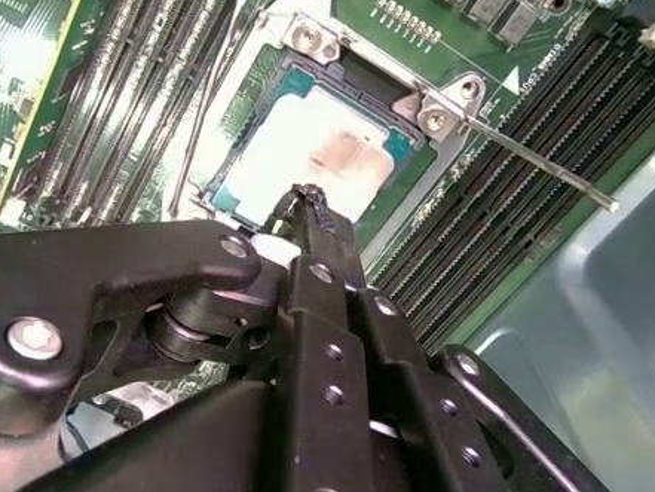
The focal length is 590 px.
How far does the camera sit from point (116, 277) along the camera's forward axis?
0.292ft

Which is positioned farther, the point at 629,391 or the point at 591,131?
the point at 591,131

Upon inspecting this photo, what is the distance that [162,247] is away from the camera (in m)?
0.103

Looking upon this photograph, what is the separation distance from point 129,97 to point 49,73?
0.112 feet

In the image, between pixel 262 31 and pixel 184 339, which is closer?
pixel 184 339

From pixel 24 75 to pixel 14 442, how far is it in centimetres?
14.8

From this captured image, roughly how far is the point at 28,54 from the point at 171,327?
11.8 centimetres

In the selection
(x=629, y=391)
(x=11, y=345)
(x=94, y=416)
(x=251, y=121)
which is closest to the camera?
(x=11, y=345)

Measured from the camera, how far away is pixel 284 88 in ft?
0.594

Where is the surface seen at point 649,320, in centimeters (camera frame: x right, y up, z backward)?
(9.1, -2.1, -17.4)

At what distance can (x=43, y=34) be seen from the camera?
0.570 ft

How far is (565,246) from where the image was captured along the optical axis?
0.216m

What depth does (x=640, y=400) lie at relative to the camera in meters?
0.162

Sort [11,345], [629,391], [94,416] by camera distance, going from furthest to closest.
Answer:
[94,416] → [629,391] → [11,345]

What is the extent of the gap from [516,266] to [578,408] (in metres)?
0.057

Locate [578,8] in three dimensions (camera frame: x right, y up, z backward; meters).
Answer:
(0.072, 0.068, -0.179)

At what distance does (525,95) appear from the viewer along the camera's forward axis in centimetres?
19.1

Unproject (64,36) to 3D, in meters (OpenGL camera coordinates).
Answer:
(-0.066, 0.053, -0.144)

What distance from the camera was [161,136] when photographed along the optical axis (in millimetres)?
188

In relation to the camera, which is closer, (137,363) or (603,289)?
(137,363)

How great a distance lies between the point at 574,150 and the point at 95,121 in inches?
6.00

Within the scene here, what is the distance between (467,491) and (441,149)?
0.135 meters

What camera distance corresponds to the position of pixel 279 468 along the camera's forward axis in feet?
0.222
